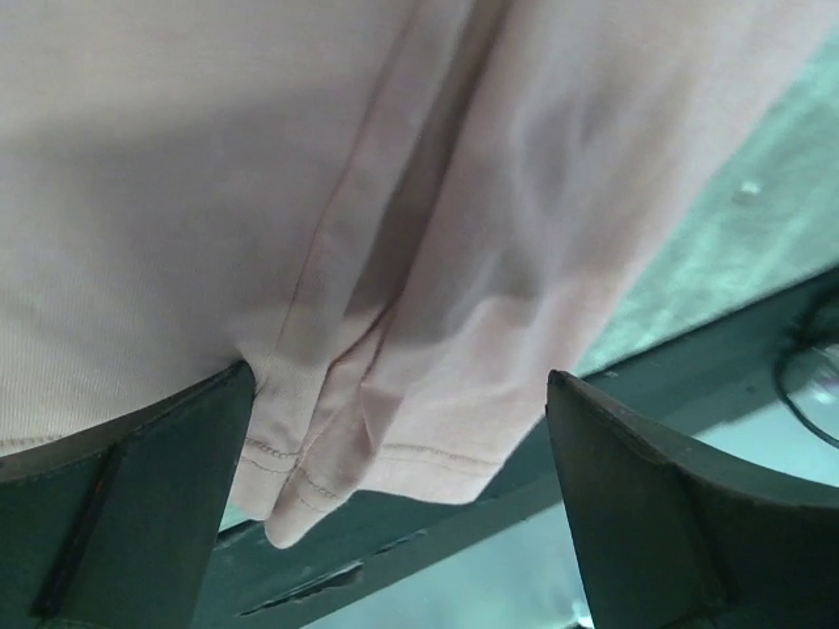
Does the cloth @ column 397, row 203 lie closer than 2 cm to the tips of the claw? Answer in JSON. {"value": false}
